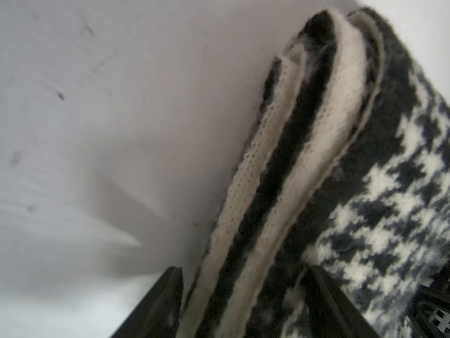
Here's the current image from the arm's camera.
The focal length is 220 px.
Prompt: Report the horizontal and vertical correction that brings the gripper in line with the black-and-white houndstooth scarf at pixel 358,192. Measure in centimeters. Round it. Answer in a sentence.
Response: Slide 4 cm right and 4 cm up.

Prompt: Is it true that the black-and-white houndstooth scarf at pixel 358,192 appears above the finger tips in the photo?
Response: Yes.

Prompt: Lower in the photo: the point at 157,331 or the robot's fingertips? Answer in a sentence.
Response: In the photo, the point at 157,331 appears lower than the robot's fingertips.

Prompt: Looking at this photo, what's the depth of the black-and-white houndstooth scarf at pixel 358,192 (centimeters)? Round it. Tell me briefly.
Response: Roughly 8 cm from the viewpoint.

